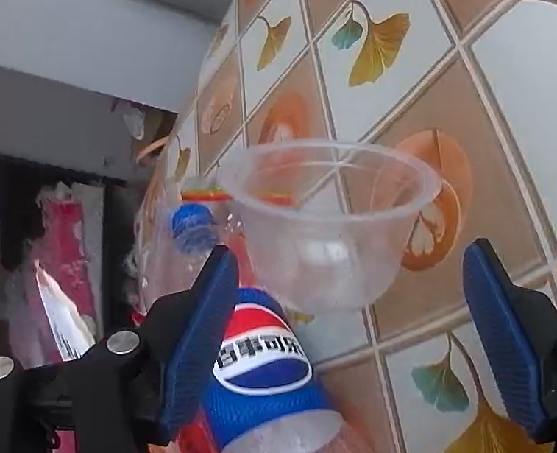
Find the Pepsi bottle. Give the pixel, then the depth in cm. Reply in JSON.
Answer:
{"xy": [270, 384], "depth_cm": 19.2}

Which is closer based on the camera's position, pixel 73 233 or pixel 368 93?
pixel 368 93

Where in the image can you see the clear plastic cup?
(328,223)

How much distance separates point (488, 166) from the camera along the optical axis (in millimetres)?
151

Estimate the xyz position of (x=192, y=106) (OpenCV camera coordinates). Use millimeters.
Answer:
(-97, -129, 484)

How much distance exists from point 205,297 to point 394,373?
0.115 meters

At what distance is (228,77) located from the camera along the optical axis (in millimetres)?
406

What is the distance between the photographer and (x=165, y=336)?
9.0 centimetres

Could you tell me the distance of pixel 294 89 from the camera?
0.963ft

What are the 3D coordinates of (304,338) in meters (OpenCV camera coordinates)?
(0.013, 0.063, 0.249)

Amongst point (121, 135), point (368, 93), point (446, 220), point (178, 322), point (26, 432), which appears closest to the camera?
point (26, 432)

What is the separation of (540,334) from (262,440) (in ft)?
0.449

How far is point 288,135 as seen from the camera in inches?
11.48

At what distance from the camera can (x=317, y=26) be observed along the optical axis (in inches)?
10.95

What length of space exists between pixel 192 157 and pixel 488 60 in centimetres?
34.9

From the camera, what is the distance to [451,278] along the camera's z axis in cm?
16.4

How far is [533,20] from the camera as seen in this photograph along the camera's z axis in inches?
5.26

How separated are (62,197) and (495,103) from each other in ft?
8.031

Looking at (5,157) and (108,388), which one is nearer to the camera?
(108,388)
